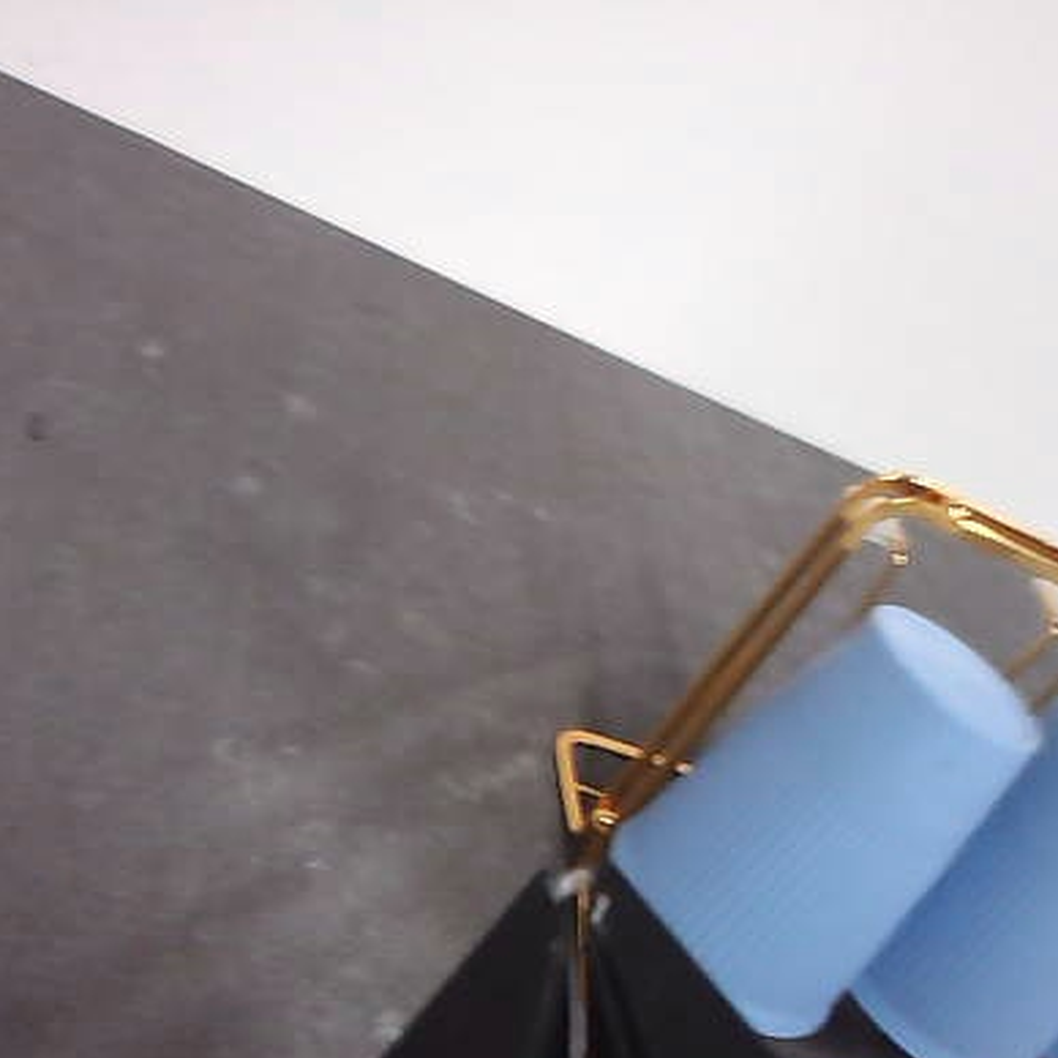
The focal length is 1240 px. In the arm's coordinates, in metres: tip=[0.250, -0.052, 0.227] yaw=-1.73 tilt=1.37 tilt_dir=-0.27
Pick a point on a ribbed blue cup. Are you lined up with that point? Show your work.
Ribbed blue cup: pixel (783, 854)
Going straight down, the gripper lands: below the image
Gap right in the image ≈ 0.118 m
Gap up in the image ≈ 0.159 m
Image right, in the arm's axes = (cos(yaw), sin(yaw)) = (cos(-1.73), sin(-1.73)) = (-0.159, -0.987)
Image up, in the arm's axes = (-sin(yaw), cos(yaw)) = (0.987, -0.159)
Move = gap right × image right + gap up × image up = 0.118 × (-0.159, -0.987) + 0.159 × (0.987, -0.159) = (0.138, -0.142) m
Target = tip + move = (0.250, -0.052) + (0.138, -0.142) = (0.388, -0.194) m
Length of the move = √(0.138² + (-0.142)²) = 0.198 m
Lined up (within 0.02 m)? 0.198 ≥ 0.02, so no
